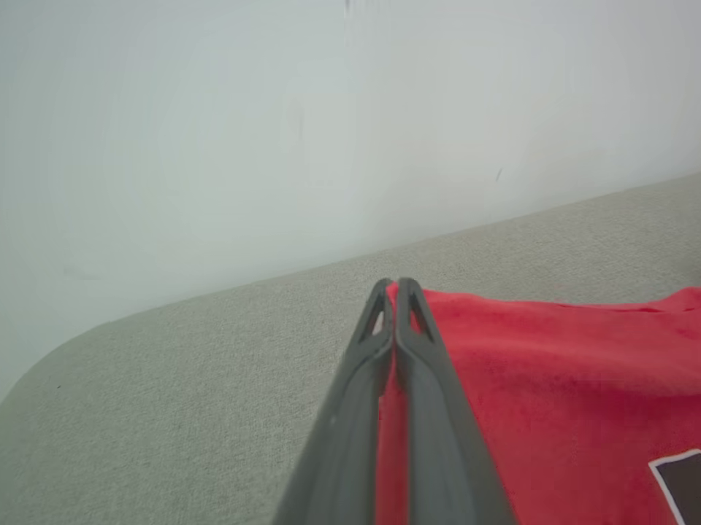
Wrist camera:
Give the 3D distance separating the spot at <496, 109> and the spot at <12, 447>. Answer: 58.3 cm
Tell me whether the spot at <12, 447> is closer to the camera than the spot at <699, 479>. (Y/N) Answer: N
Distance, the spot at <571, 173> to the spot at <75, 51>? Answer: 63.2 cm
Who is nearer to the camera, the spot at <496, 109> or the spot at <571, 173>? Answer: the spot at <496, 109>
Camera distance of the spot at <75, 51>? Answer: 35.2 cm
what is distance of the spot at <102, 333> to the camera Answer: 38.6 cm
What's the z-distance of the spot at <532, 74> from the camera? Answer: 43.0 cm
